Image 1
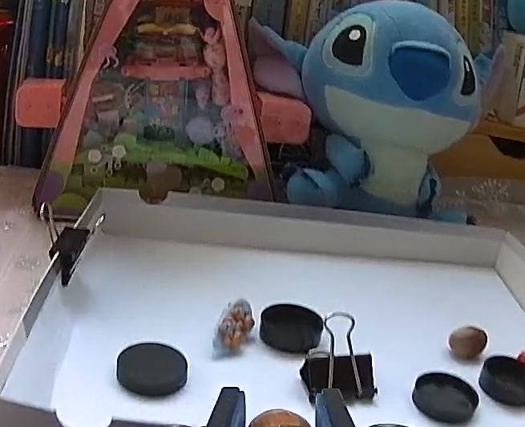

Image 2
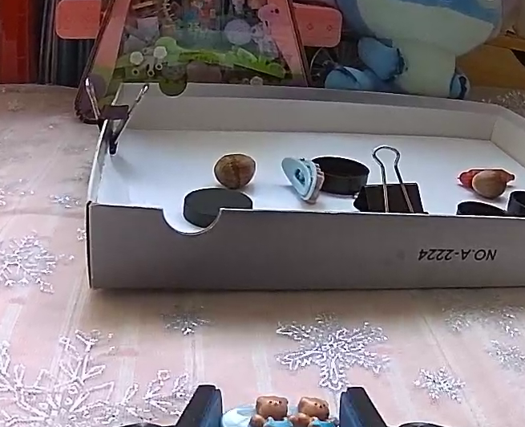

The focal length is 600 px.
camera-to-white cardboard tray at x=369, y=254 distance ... 23.1 centimetres.
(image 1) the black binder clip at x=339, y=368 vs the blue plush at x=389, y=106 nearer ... The black binder clip.
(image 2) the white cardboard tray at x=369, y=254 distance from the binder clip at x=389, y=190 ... 8.3 centimetres.
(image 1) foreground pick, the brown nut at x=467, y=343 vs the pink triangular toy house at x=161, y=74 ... The brown nut.
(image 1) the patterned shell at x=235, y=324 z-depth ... 30.2 centimetres.
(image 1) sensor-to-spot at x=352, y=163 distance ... 45.6 centimetres.
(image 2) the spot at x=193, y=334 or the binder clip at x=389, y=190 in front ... The spot at x=193, y=334.
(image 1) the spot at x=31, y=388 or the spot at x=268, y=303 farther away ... The spot at x=268, y=303.
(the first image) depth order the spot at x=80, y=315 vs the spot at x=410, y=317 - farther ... The spot at x=410, y=317.
